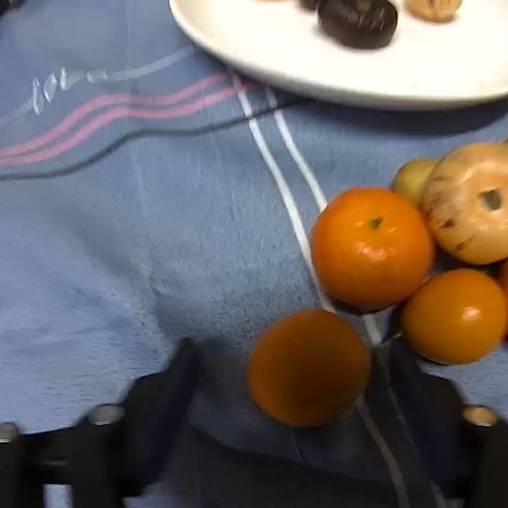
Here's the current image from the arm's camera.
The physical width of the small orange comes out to 38 mm.
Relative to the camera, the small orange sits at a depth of 102 mm.
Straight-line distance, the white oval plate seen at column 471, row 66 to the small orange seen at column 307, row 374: 198 mm.
